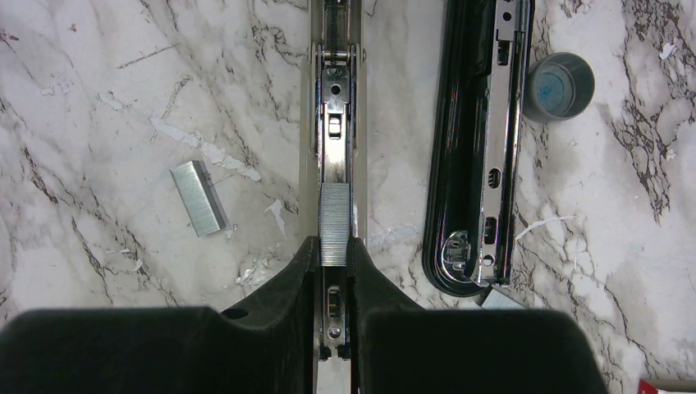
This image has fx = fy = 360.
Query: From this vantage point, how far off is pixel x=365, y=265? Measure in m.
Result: 0.11 metres
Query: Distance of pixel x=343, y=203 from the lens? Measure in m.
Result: 0.15 metres
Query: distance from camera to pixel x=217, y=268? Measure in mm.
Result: 185 millimetres
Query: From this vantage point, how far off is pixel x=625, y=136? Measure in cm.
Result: 19 centimetres
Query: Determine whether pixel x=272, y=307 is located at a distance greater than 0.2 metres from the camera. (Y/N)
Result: N
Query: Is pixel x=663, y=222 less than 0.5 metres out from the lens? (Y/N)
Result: Y
